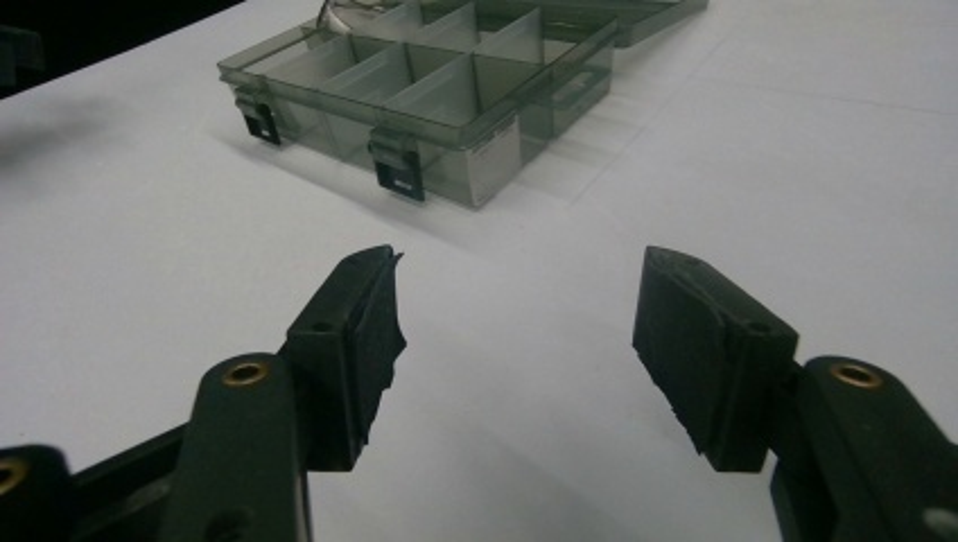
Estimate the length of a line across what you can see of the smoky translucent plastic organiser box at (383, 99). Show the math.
True size ≈ 19.3 cm
Edge pixels: (234, 92), (586, 109)
Apparent size = √((586 − 234)² + (109 − 92)²) = 352 px
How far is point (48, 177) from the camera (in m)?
0.305
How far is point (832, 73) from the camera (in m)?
0.259
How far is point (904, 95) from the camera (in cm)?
23.6
